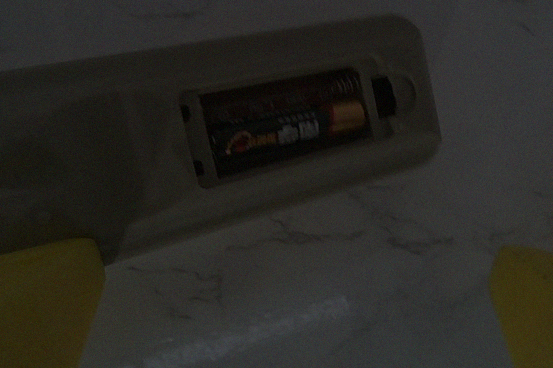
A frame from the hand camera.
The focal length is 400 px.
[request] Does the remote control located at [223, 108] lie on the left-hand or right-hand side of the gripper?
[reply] For alignment with the remote control located at [223, 108], the direction of travel is left.
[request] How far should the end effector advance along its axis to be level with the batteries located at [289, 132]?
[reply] The approach-axis offset between the TCP and the batteries located at [289, 132] is 2.4 centimeters.
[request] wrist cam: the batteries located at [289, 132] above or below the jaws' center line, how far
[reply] The vertical component of the batteries located at [289, 132]'s offset from the gripper axis, in the wrist image, is 2.2 centimeters up.
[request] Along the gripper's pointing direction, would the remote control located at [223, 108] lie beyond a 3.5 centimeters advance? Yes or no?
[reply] no
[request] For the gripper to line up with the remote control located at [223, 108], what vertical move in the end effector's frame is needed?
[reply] The TCP, moving up or down in the tool frame to center on the remote control located at [223, 108], needs to go 3.0 centimeters up.
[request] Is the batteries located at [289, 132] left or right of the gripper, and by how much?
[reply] The left/right gap between the gripper fingers and the batteries located at [289, 132] measures 0.2 centimeters to the left.
